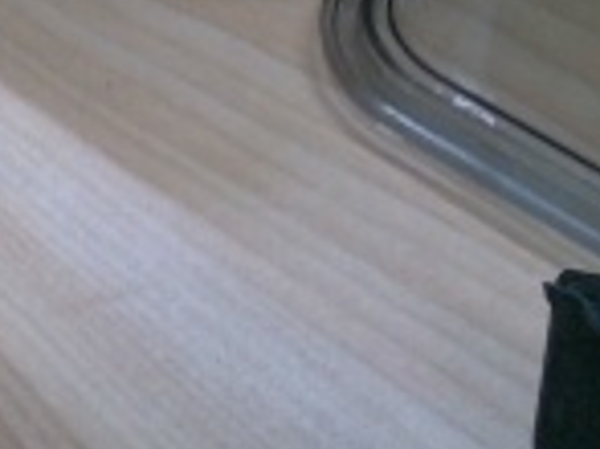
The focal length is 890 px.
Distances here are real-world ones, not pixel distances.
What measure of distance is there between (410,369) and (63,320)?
0.169 ft

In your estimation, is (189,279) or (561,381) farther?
(189,279)

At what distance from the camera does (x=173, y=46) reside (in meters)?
0.17

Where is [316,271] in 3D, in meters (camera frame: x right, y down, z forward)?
(0.002, 0.007, 0.140)

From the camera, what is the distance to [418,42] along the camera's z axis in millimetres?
172

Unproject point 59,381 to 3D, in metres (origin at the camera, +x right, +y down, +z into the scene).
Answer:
(-0.035, 0.023, 0.123)

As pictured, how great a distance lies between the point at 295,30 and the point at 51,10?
47 millimetres

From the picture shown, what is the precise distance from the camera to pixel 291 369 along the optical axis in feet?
0.42

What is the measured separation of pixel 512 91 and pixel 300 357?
0.07 m

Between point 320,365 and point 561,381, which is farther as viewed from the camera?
point 320,365

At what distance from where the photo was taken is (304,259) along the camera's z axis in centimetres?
14.1

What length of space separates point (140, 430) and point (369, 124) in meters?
0.07

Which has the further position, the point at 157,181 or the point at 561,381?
the point at 157,181

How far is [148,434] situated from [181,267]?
2.8 centimetres

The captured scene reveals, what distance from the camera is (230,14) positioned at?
6.81 inches

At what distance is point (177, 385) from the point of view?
0.411 feet

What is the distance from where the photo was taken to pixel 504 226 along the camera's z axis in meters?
0.15

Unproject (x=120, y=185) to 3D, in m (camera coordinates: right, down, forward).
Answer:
(-0.030, -0.006, 0.145)

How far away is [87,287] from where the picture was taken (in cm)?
13.3

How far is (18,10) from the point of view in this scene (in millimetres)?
168

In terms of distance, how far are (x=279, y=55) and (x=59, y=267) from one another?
6.0 centimetres
